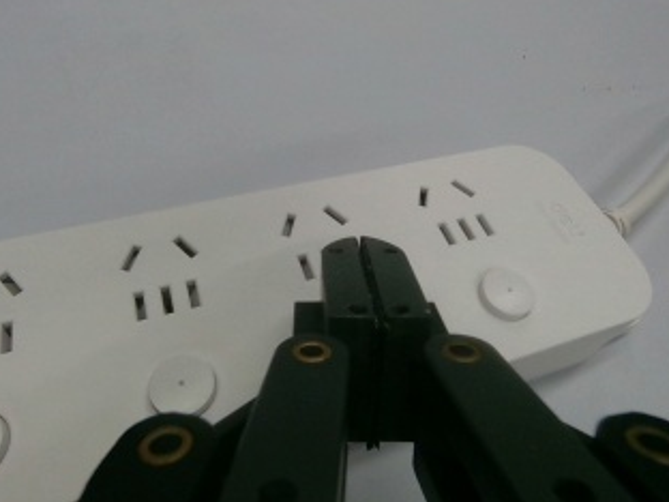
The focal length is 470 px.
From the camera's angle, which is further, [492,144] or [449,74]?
[449,74]

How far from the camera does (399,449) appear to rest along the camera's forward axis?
110 mm

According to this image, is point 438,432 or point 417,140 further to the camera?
point 417,140

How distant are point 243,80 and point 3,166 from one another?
0.104 meters

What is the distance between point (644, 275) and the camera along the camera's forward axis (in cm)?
13.4

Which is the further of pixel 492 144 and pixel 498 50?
pixel 498 50

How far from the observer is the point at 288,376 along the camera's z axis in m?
0.068

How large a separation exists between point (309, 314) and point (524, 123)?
17.0cm

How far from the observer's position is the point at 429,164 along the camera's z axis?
149mm

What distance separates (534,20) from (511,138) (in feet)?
0.350

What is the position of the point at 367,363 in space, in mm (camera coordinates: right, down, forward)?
(6, 20, 81)

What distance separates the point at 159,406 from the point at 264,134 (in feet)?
0.416

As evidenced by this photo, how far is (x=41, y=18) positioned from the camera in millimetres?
219

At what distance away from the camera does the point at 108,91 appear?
7.71 inches

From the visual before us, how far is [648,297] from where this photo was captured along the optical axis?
0.427 ft

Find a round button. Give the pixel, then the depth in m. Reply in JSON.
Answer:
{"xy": [507, 292], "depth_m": 0.124}

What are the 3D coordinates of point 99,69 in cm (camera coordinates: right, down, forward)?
(-10.6, -8.1, 20.3)

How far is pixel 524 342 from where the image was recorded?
0.387 feet
